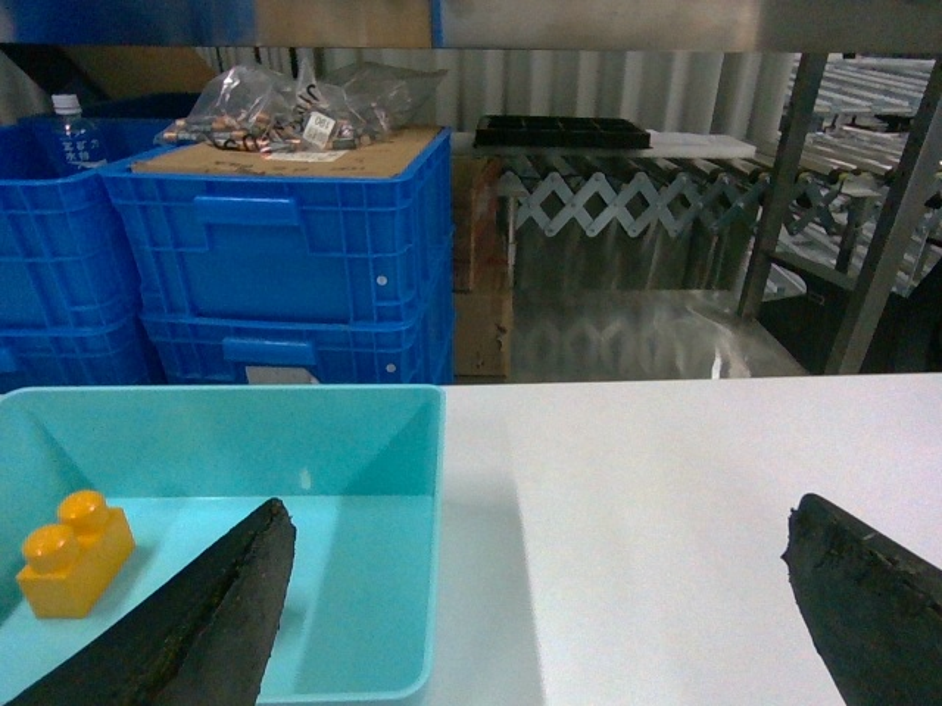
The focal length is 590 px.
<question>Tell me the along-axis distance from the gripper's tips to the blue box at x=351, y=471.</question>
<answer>27.9 centimeters</answer>
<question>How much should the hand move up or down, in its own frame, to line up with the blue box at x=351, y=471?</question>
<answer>down by 22.9 centimeters</answer>
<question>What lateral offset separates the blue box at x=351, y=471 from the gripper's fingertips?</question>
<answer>left by 11.2 centimeters</answer>
